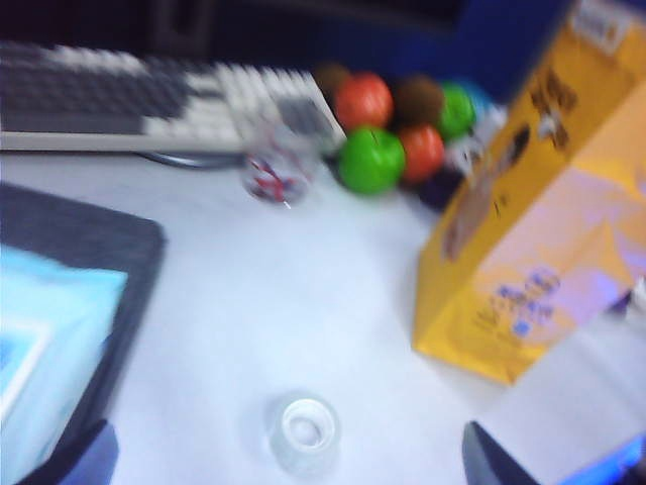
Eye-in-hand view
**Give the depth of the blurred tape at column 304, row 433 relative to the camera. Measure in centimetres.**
31.9 cm

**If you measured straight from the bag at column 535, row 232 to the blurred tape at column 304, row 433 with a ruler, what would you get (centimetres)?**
20.9 cm

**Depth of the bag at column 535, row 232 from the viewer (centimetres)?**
30.9 cm

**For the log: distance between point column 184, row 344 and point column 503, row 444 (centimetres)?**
26.0 cm

